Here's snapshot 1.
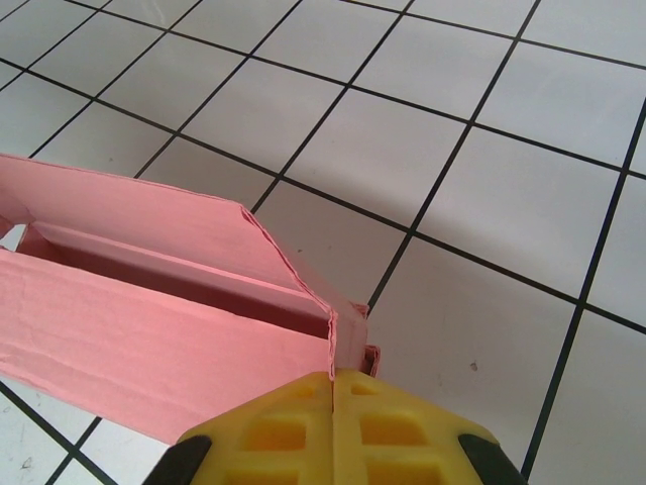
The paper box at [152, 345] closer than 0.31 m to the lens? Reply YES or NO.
YES
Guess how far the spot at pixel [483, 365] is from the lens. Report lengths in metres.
0.205
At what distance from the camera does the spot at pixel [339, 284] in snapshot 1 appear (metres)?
0.237
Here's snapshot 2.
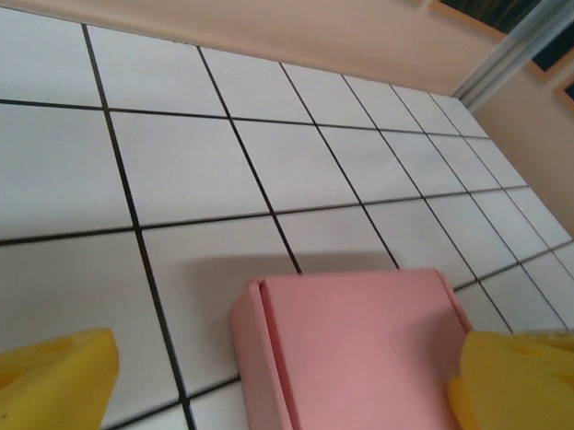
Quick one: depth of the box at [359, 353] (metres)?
0.193
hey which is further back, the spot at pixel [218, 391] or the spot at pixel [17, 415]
spot at pixel [218, 391]
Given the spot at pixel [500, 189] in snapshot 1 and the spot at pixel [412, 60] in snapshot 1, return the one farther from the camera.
spot at pixel [412, 60] in snapshot 1
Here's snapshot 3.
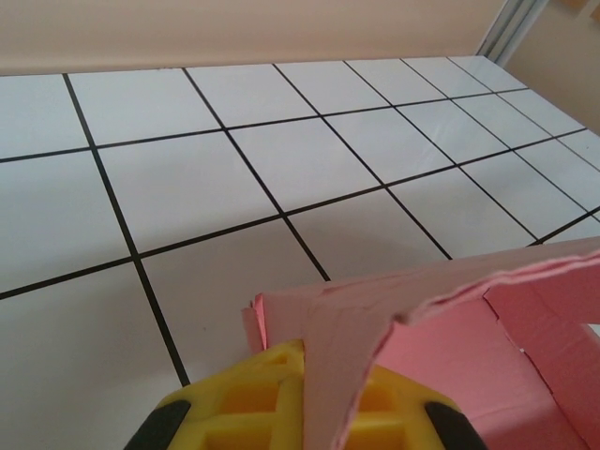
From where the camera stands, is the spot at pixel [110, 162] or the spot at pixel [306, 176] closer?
spot at pixel [110, 162]
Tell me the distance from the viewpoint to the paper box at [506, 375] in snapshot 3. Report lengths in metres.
0.217
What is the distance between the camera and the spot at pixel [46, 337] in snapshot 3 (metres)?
0.173
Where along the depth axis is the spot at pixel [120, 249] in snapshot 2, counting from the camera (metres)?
0.205
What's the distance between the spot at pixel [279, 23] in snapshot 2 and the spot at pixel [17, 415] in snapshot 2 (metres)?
0.431
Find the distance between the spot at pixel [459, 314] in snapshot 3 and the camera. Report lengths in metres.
0.220
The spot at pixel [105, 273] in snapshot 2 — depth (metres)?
0.194
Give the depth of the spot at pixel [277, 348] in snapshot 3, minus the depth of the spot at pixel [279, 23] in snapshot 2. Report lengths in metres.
-0.323
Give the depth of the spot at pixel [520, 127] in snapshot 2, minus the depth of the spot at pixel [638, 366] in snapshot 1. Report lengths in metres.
0.437
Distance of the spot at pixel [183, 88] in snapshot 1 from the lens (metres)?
0.339
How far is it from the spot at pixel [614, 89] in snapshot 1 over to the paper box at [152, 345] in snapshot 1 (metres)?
0.337
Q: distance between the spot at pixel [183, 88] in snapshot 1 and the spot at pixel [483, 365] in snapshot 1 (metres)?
0.312
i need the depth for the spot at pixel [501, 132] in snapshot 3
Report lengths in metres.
0.432
